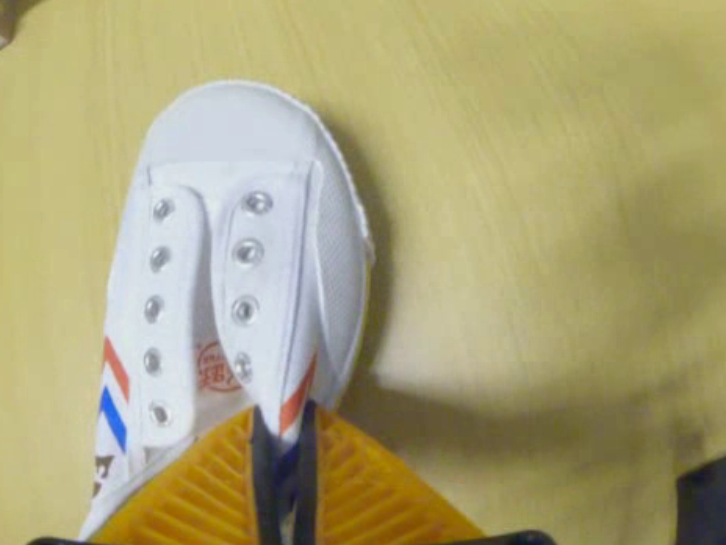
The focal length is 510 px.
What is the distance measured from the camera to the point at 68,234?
243mm

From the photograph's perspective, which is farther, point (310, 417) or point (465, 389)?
point (465, 389)

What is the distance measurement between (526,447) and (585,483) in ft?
0.112

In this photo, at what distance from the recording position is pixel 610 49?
0.646ft

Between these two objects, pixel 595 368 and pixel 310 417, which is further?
pixel 595 368

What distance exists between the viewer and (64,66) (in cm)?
26.5

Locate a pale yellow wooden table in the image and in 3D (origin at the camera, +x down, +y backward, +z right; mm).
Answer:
(607,104), at (-80, -197, 111)

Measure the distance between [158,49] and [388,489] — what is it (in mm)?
273

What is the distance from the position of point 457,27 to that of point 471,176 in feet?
0.278

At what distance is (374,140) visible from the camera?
21.7cm

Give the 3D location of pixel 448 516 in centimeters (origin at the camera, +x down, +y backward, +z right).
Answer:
(6.0, -9.8, 2.0)

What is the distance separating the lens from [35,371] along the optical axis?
23.5 cm

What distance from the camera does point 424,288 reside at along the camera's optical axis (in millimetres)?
205

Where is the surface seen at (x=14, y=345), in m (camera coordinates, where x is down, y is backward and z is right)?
(0.054, -0.241, -0.194)

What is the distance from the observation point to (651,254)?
18.8 centimetres

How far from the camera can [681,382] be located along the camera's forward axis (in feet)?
0.582

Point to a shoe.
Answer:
(235, 262)

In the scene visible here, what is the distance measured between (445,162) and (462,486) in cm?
15.3
